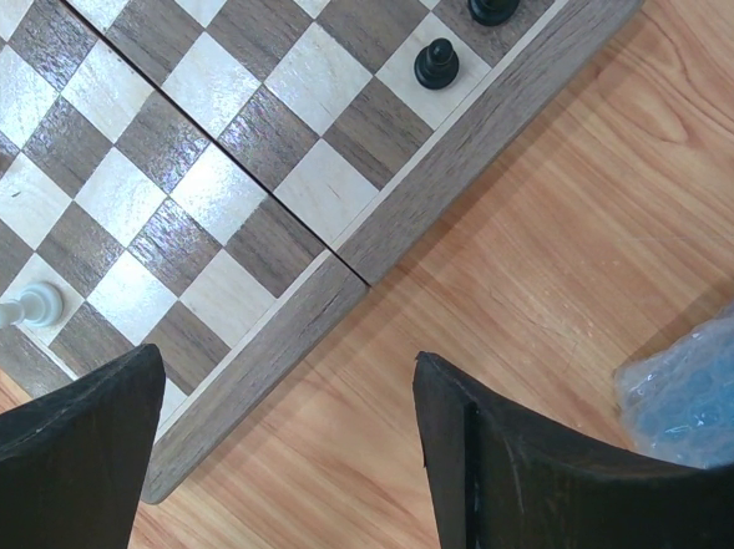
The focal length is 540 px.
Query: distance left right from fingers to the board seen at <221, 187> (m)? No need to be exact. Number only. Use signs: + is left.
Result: +0.03
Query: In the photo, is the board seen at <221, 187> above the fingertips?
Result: yes
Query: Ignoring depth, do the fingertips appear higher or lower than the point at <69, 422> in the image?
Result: higher
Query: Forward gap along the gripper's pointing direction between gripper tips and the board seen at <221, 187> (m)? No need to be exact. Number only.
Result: 0.09
